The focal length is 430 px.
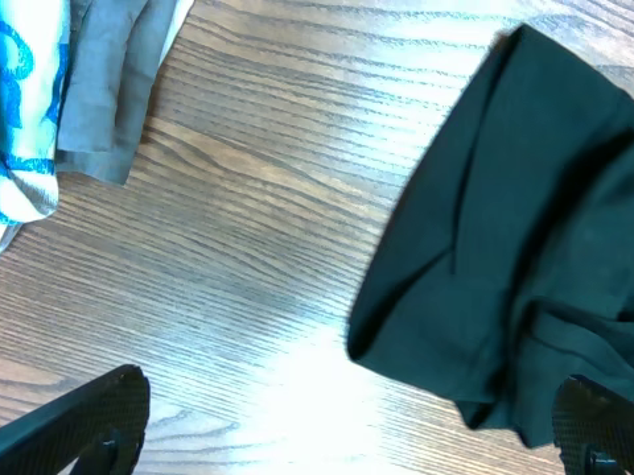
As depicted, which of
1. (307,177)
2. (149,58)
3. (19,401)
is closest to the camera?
(149,58)

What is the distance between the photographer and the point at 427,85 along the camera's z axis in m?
0.21

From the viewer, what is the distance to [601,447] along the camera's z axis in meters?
0.07

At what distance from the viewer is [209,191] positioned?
232 millimetres

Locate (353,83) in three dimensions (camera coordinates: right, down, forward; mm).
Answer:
(19, -77, 215)

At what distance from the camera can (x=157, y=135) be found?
225 millimetres

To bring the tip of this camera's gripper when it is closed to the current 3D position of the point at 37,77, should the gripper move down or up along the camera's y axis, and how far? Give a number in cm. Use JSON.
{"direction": "up", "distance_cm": 8.8}

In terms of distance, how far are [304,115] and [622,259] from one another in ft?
0.64

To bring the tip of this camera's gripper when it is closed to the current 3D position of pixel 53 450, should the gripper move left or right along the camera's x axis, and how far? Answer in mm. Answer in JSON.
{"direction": "left", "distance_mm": 48}

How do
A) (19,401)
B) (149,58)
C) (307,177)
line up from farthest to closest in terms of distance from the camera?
(19,401)
(307,177)
(149,58)

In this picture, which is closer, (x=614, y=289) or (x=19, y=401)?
(x=614, y=289)

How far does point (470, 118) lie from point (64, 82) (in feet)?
0.59

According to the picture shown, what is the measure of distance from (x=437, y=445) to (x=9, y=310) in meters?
0.27

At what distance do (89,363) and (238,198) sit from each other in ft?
0.44

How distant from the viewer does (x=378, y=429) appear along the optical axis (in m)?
0.27

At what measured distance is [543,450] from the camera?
0.27m

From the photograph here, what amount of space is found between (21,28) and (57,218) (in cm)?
11.7

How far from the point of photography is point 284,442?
0.899 feet

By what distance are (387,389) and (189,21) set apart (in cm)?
22.9

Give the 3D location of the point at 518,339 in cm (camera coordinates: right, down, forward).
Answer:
(12.1, 6.1, 24.6)

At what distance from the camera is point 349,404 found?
10.44 inches

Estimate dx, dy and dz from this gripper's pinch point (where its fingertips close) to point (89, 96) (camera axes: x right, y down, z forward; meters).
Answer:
(-0.092, -0.087, 0.072)

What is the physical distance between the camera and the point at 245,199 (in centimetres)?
23.2

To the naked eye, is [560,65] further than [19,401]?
No

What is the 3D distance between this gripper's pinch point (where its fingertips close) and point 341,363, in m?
0.17

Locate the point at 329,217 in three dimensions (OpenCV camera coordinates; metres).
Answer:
(0.007, -0.011, 0.233)
